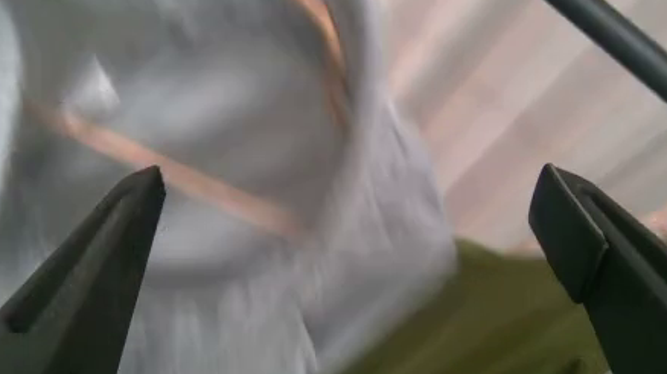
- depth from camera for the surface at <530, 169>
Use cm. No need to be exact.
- 106 cm
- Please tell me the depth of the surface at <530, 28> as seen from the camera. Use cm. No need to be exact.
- 96 cm
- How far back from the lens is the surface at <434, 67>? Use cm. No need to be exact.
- 109 cm
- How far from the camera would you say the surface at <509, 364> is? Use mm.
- 593 mm
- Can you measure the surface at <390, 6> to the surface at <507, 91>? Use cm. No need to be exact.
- 31 cm
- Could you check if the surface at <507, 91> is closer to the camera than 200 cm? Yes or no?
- yes
